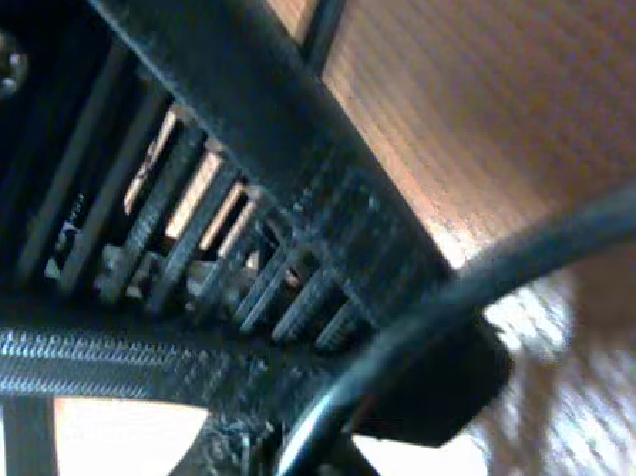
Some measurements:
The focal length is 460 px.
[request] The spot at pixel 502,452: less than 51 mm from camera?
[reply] No
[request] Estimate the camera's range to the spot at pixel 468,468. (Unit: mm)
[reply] 97 mm
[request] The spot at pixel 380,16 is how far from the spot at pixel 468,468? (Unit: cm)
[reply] 10.9 cm
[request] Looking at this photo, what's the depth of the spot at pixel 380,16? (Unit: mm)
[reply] 124 mm
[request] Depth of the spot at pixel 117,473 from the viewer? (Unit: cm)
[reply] 21.9 cm
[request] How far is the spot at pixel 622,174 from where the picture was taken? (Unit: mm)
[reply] 84 mm
